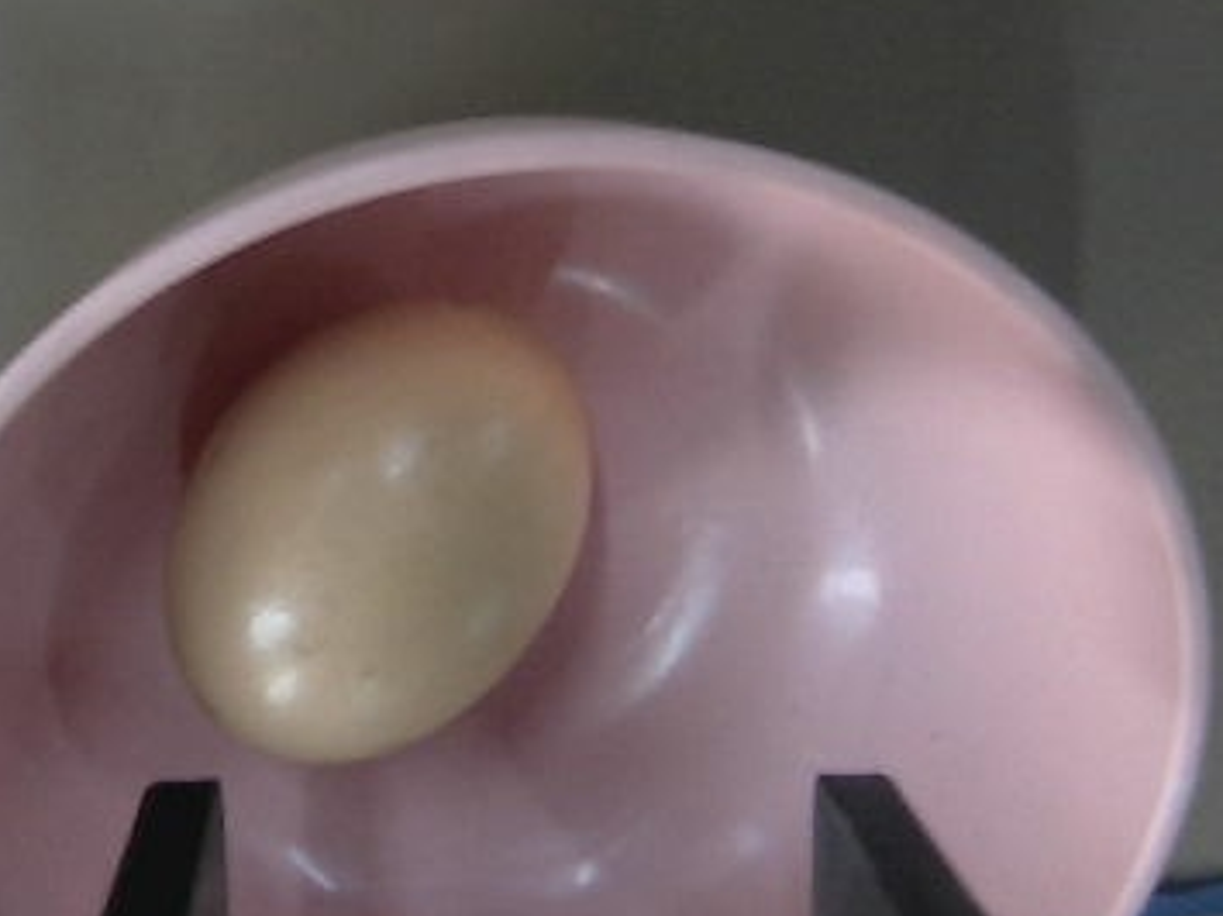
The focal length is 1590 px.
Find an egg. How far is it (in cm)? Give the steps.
Position in the image: (391, 494)
Endpoints: (204, 702), (553, 354)
Span in the image = √((553 − 204)² + (702 − 354)²) = 493 px
Physical span ≈ 5.6 cm
Distance = focal length × physical span ÷ span in the image = 1590 × 5.6 ÷ 493 = 18.1 cm
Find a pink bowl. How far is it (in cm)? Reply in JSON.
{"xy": [897, 545], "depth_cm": 18.8}
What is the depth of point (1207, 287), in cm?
20.5
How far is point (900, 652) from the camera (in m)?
0.191
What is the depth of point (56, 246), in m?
0.189
